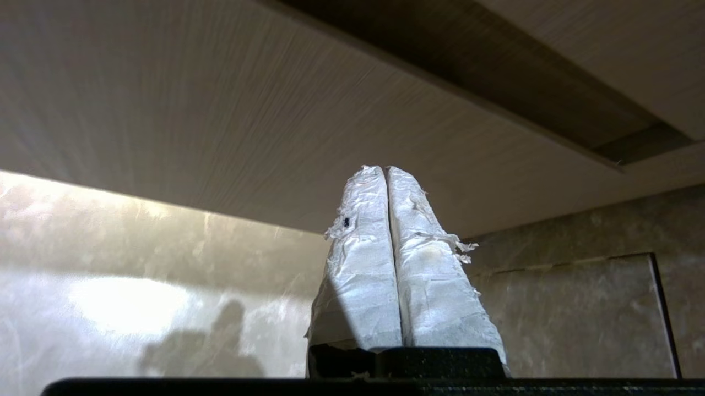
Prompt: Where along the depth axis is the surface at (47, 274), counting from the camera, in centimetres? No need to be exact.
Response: Roughly 41 cm.

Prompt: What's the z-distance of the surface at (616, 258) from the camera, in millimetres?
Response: Roughly 248 mm.

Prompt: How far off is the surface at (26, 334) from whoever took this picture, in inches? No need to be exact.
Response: Roughly 15 in.

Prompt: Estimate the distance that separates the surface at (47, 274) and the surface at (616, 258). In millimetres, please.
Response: Roughly 565 mm.

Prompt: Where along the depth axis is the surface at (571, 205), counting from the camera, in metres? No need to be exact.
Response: Roughly 0.26 m.

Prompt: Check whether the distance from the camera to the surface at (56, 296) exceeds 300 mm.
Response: Yes.

